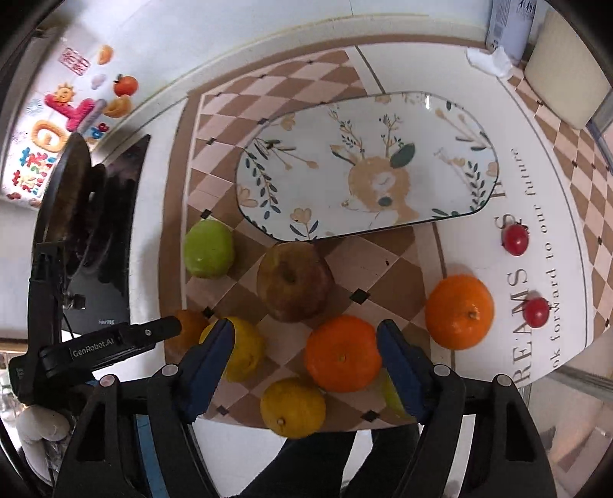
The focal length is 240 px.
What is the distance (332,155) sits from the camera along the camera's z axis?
233mm

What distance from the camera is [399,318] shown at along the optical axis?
197 mm

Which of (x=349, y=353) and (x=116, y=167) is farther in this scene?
(x=116, y=167)

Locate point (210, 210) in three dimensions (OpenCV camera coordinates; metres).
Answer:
(-0.116, -0.062, 0.273)

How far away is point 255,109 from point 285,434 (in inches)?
15.30

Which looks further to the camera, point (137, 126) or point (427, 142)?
point (137, 126)

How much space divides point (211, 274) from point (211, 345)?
0.471ft

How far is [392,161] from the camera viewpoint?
0.21 metres

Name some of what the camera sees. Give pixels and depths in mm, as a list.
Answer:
- brownish apple (294, 281): 173 mm
- green apple (208, 249): 212 mm
- bright orange (342, 354): 160 mm
- empty oval plate (364, 164): 222 mm

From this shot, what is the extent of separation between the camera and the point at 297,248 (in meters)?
0.18

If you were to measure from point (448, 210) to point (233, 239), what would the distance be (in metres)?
0.22

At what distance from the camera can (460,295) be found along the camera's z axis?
0.488 ft

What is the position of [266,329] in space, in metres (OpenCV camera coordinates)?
(-0.039, 0.069, 0.229)

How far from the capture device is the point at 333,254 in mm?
224

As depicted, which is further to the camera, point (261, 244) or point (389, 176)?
point (261, 244)

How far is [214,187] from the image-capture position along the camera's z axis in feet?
0.91

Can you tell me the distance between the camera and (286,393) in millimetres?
172

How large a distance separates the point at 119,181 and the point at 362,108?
18.56 inches
